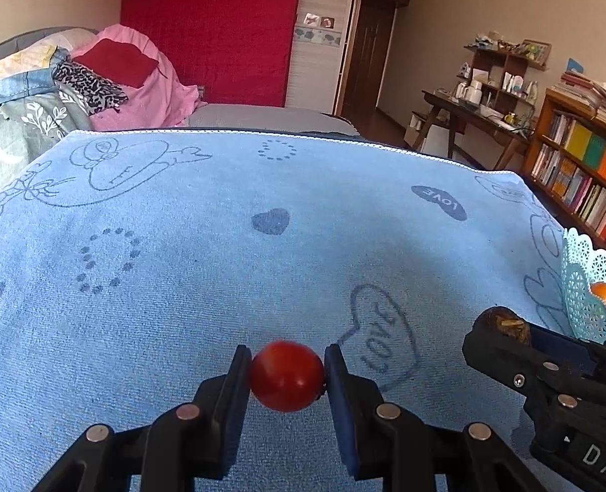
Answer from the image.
**In three-dimensional space, how far apart are the surface at (x=25, y=256) and the surface at (x=57, y=298)?**
Approximately 6.4 cm.

**distance camera the surface at (x=25, y=256)**
It's 16.5 cm away.

**What is the depth value of the surface at (x=418, y=224)?**
28.9 cm.

**Depth ordering question: the surface at (x=307, y=27) in front of the surface at (x=133, y=285) relative to the camera? Yes or no?**
No.

**Can you tell if the surface at (x=140, y=213) is more than 30 cm away from the camera? Yes or no?**
No.

**I want to know how far the surface at (x=57, y=298) is from the camera.**
Approximately 14.9 cm.

**The surface at (x=339, y=59) is how far from the camera?**
I'd say 288.5 cm.

